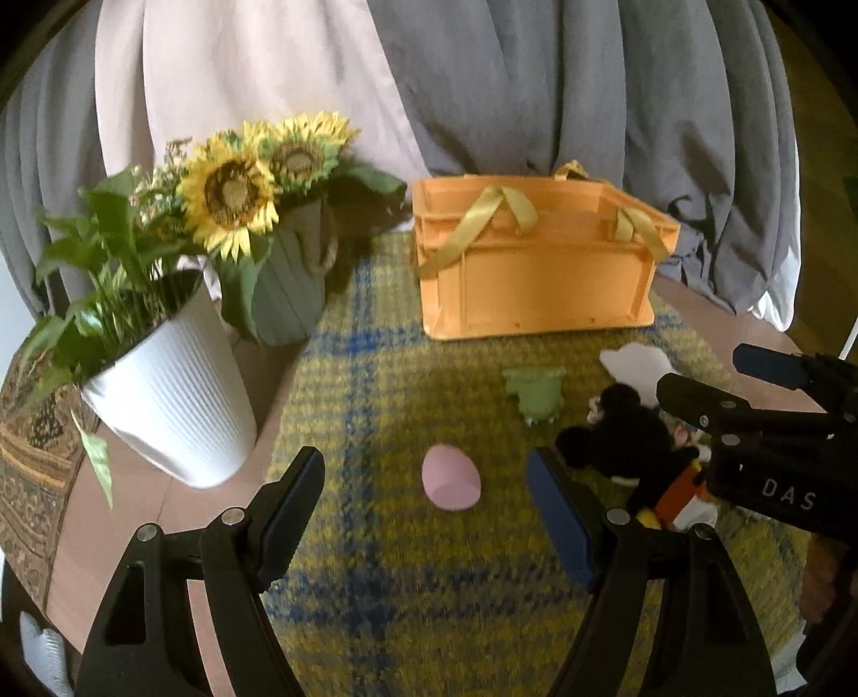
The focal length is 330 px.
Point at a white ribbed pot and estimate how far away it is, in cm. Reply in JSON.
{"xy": [166, 397], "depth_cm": 16.6}
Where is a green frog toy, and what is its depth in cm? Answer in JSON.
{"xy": [534, 389], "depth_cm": 25.7}
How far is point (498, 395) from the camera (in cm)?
29.0
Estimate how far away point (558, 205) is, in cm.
40.3
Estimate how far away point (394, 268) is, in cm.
46.5
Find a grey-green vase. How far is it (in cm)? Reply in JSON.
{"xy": [283, 290], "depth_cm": 32.8}
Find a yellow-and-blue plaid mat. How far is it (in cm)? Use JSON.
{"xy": [408, 579], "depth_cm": 17.9}
